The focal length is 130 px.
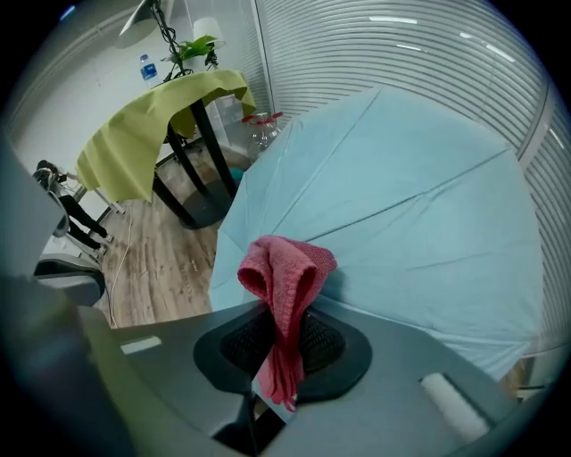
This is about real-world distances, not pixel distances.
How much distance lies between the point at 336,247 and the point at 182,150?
4.272ft

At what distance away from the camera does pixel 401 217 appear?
9.7cm

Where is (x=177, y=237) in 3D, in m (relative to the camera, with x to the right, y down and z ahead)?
(-0.822, 0.063, 0.861)

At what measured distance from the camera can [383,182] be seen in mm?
113

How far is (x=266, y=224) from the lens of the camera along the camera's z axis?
0.185 meters

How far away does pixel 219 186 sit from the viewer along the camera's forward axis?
3.697ft

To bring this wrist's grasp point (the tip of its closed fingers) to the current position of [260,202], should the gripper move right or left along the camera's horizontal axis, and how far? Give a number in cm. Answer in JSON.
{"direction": "left", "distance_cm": 3.7}

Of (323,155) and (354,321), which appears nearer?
(354,321)

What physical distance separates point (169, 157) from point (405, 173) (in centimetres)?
348.5

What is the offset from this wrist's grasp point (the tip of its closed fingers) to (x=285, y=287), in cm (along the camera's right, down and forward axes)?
(0.7, -1.6, -2.6)

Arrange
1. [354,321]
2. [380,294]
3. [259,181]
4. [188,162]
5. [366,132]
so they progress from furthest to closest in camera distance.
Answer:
[188,162] → [259,181] → [366,132] → [380,294] → [354,321]

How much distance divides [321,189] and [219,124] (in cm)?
220.6

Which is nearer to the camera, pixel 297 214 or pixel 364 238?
pixel 364 238

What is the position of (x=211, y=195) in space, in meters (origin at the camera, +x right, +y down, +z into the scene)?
(-0.636, -0.289, 1.062)

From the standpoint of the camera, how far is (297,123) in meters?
0.270

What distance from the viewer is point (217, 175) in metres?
1.276

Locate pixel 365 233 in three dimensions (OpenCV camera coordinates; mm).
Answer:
(71, 3, 111)

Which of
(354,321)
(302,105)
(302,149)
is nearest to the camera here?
(354,321)

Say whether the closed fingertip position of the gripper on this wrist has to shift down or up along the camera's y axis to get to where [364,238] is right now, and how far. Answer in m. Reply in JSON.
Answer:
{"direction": "up", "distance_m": 0.045}

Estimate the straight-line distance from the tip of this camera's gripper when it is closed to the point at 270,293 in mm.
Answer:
20

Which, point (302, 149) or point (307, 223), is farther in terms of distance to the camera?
point (302, 149)

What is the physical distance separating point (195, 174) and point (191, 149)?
5.928 ft

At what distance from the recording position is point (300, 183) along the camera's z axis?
174mm

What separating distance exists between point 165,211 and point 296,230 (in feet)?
5.038

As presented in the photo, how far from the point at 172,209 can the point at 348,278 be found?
1.064 m

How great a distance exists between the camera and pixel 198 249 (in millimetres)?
784

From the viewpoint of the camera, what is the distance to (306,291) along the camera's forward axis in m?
0.080
